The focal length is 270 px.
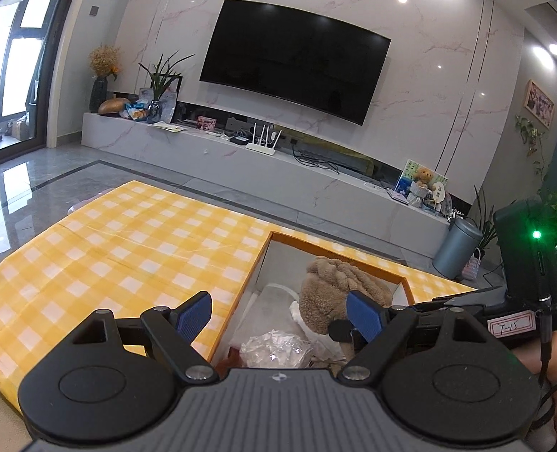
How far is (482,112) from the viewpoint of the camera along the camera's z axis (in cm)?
148.9

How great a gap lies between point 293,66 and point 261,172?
76.2cm

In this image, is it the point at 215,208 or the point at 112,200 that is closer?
the point at 112,200

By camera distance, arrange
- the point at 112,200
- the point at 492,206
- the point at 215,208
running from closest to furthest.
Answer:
the point at 112,200 < the point at 215,208 < the point at 492,206

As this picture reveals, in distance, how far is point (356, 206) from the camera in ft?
5.732

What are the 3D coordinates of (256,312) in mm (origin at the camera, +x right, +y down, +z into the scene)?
(-32, 125, 376)

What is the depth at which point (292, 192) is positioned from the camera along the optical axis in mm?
1779

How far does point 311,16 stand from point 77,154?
204.3 cm

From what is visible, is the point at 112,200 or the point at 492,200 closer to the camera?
the point at 112,200

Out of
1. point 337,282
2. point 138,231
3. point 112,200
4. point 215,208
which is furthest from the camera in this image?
point 215,208

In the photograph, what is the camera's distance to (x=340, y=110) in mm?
1642

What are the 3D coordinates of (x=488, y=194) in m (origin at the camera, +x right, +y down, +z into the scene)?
(1.771, -0.277, 1.747)

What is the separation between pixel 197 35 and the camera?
5.165ft

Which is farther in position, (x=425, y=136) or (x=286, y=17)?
(x=425, y=136)

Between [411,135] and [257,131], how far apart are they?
44.05 inches

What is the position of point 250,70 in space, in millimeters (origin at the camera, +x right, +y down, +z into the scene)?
(-190, -1058, 1600)

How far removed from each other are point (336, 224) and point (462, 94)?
1.426m

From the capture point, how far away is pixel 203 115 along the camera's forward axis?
1891 mm

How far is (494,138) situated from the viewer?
1.544 m

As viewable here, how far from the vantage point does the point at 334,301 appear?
23.4cm

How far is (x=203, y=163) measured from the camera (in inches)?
70.28

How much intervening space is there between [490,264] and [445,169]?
1.134m

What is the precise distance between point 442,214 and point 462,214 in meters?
0.277
